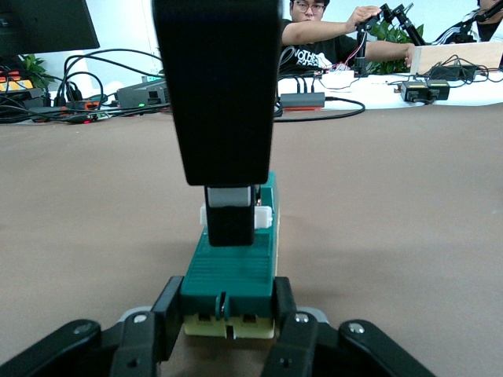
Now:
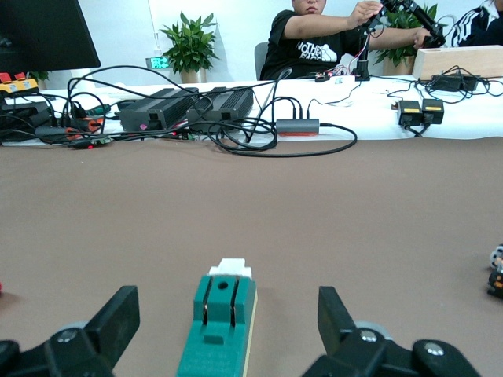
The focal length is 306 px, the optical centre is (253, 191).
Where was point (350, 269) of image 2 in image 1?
[381, 192]
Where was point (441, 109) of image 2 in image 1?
[446, 85]
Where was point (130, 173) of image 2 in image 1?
[128, 137]
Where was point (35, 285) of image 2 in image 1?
[19, 217]
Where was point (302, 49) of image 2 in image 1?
[299, 55]
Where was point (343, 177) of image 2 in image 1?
[356, 132]
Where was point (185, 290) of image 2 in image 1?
[194, 214]
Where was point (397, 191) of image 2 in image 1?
[416, 139]
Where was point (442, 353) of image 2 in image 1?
on the gripper
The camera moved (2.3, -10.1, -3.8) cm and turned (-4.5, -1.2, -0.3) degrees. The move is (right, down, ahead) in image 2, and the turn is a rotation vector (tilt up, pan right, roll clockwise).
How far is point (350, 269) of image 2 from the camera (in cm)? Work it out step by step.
In image 1: (381, 192)
Lens distortion: small
With the camera's turn undone = (381, 192) rotated by (4.5, 1.2, 0.3) degrees = (389, 169)
Disparity in y = 169 − 269 = -100 px
Pixels from centre = 169 − 191 = -22 px
Depth = (focal length × move down − pixels from centre × move ahead) ÷ disparity = (306 × (-10.1) − (-22) × (-3.8)) ÷ (-100) = (-3090.6 − 83.6) ÷ (-100) = -3174.2 ÷ (-100) = 31.7 cm
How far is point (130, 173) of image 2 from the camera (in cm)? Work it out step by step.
In image 1: (128, 137)
Lens distortion: small
With the camera's turn undone = (128, 137) rotated by (4.5, 1.2, 0.3) degrees = (134, 112)
Disparity in y = 112 − 173 = -61 px
Pixels from centre = 112 − 191 = -79 px
Depth = (focal length × move down − pixels from centre × move ahead) ÷ disparity = (306 × (-10.1) − (-79) × (-3.8)) ÷ (-61) = (-3090.6 − 300.2) ÷ (-61) = -3390.8 ÷ (-61) = 55.6 cm
